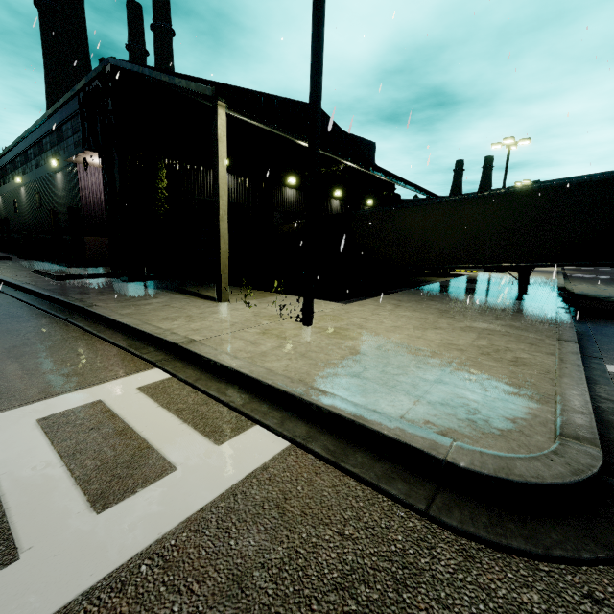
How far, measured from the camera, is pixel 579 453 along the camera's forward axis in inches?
106

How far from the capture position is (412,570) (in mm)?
1952

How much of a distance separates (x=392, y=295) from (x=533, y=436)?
855 cm

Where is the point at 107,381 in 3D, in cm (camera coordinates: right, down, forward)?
(-284, 106, 438)

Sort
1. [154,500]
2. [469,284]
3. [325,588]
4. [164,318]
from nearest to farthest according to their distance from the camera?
[325,588]
[154,500]
[164,318]
[469,284]

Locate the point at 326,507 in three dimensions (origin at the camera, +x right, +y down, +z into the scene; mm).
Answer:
(154, 1565, 2402)

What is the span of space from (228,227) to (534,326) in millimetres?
13630

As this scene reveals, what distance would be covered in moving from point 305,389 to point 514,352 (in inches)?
160

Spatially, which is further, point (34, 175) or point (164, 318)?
point (34, 175)

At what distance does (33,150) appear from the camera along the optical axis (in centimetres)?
1933

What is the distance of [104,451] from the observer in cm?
294

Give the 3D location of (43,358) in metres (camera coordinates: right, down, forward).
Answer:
(-4.37, 0.85, 5.09)

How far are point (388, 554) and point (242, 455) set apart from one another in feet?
4.89

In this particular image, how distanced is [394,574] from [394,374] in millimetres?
2572

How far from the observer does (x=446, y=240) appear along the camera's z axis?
12.4 meters

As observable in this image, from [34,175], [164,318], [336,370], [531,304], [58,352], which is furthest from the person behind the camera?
[34,175]

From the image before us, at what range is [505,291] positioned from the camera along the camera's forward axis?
13.8 m

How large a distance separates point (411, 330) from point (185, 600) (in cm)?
582

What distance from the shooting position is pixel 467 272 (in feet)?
89.2

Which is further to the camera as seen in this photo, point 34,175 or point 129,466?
point 34,175

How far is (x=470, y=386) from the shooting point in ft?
13.2

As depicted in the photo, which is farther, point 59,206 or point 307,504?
point 59,206

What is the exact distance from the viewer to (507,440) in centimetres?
288
